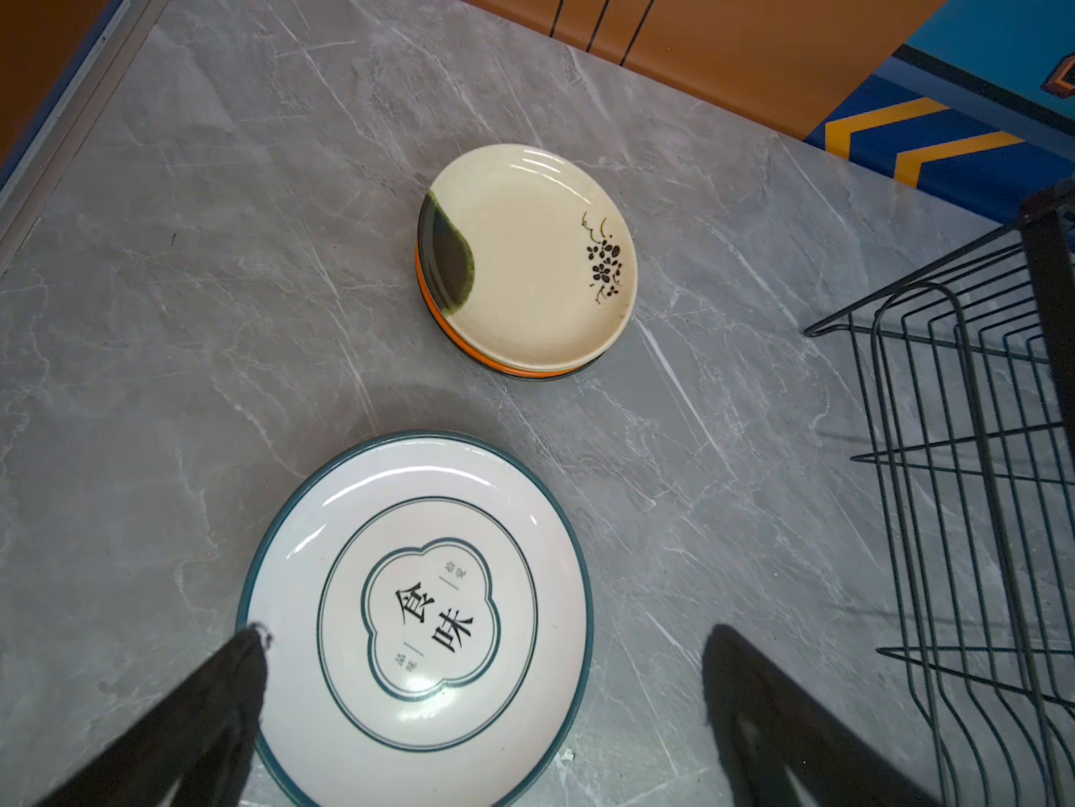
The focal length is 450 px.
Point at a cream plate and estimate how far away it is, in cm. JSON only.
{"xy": [527, 259], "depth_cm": 32.0}
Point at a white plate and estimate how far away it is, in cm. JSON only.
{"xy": [419, 595], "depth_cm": 24.4}
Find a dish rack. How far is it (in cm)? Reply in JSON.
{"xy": [1002, 346], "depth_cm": 41.7}
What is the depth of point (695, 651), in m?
0.296
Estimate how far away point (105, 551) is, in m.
0.249
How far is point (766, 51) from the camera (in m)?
0.402
